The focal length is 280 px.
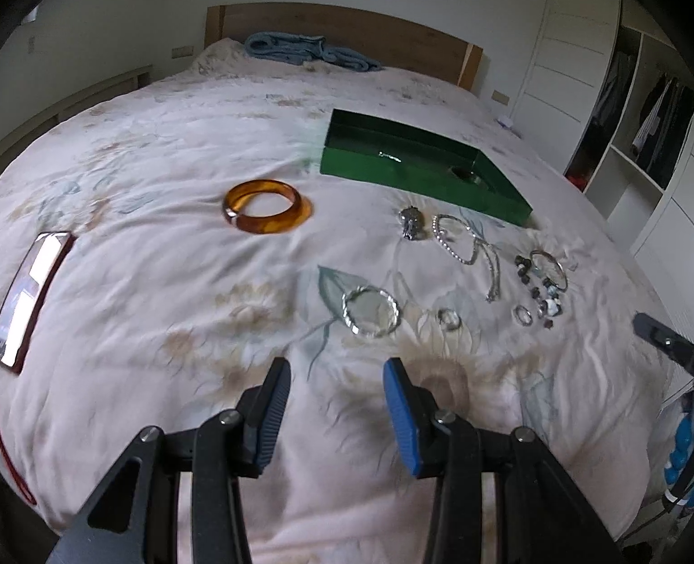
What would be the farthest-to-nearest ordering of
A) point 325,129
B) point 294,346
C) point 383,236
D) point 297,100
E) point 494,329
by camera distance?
1. point 297,100
2. point 325,129
3. point 383,236
4. point 494,329
5. point 294,346

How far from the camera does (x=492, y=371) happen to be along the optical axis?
0.173m

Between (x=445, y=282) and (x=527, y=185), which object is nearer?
(x=445, y=282)

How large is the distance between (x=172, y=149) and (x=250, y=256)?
0.266 metres

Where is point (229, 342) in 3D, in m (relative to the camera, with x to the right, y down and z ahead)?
(-0.072, 0.037, 0.157)

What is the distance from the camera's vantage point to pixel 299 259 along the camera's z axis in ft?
0.693

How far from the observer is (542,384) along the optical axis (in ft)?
0.574

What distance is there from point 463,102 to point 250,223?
1552mm

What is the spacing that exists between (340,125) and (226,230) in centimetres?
34.5

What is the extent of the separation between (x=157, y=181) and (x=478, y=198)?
0.394m

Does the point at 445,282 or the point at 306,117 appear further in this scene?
the point at 306,117

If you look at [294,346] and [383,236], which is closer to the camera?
[294,346]

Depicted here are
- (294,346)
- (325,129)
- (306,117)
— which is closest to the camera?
(294,346)

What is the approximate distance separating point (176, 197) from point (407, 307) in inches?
9.59

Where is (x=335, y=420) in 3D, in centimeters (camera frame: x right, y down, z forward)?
(-0.6, 7.6, 13.9)

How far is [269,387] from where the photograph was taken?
0.303 ft

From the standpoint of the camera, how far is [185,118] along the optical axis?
0.410 m

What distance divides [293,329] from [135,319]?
114 millimetres

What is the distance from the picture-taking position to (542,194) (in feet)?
1.585

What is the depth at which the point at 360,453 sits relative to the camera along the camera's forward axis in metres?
0.130

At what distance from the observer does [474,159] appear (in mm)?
483

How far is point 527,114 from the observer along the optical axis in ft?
5.074

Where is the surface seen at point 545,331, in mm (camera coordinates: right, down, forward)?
(190, 46, 212)
